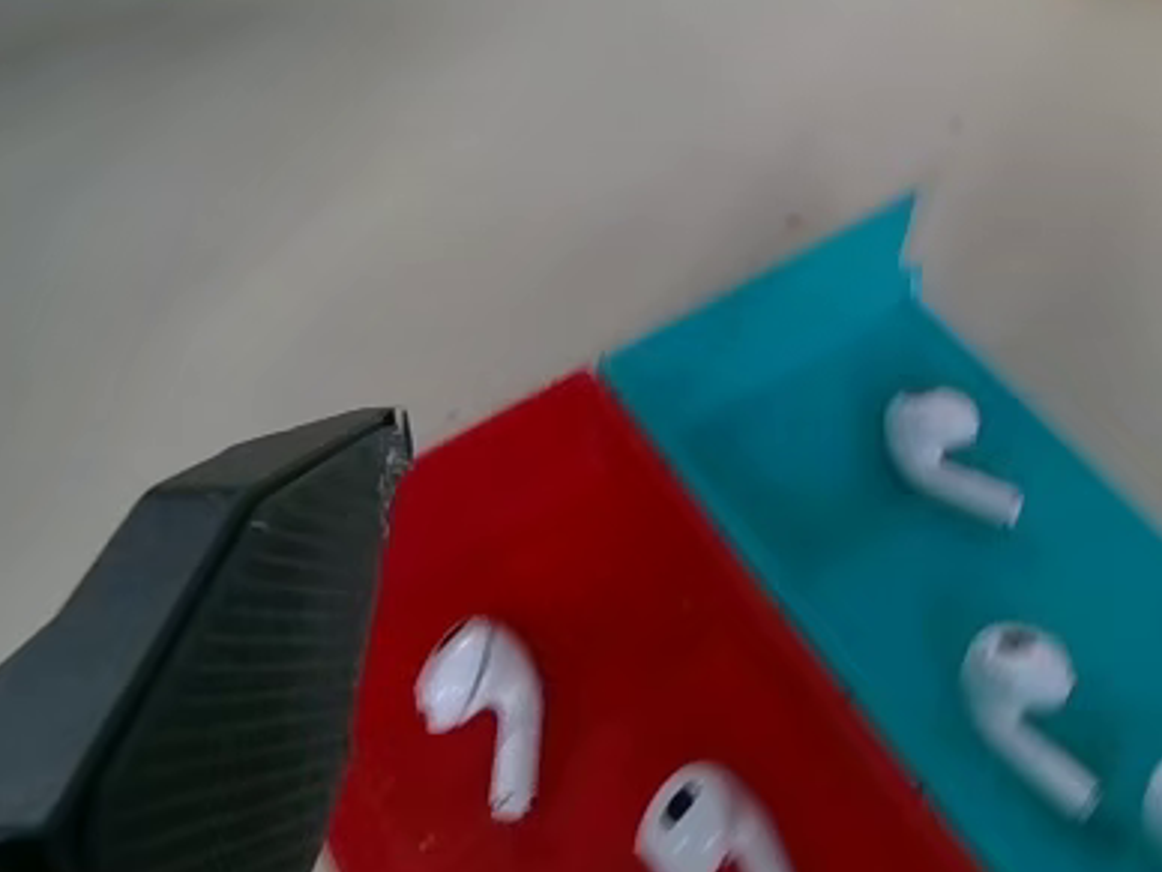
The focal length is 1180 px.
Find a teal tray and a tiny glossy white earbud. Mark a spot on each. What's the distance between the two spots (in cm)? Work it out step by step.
Teal tray: at (762, 394), depth ~ 23.9 cm
Tiny glossy white earbud: at (474, 672), depth ~ 19.7 cm
Gap in the image plane ~ 6.6 cm
Depth gap = 23.9 - 19.7 = 4.2 cm
Distance = sqrt(gap in the image plane**2 + depth gap**2) = sqrt(6.6**2 + 4.2**2) = 7.8 cm
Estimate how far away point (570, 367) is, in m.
0.260
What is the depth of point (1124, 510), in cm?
22.4
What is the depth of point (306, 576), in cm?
8.0
